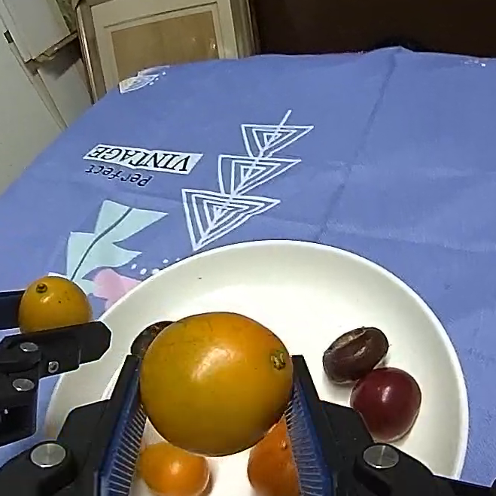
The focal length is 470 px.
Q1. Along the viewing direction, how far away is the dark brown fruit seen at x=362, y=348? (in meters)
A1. ~0.246 meters

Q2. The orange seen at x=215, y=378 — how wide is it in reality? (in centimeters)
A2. ~3.6 centimeters

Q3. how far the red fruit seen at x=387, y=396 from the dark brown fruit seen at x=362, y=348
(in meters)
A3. ~0.034 meters

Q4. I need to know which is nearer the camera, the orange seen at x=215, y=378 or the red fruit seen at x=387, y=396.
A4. the orange

